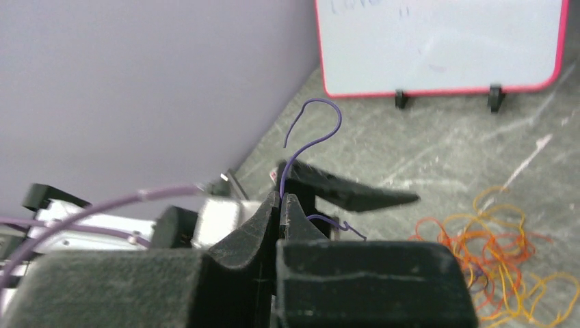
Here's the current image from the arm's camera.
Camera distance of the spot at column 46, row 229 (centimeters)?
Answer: About 33.7 centimetres from the camera.
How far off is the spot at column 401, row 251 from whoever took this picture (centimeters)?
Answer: 3.4 centimetres or so.
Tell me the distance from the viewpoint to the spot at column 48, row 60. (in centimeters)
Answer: Roughly 50.2 centimetres from the viewpoint.
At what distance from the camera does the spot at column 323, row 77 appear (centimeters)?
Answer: Depth: 68.1 centimetres.
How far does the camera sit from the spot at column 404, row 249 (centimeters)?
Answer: The camera is 3.4 centimetres from the spot at column 404, row 249.
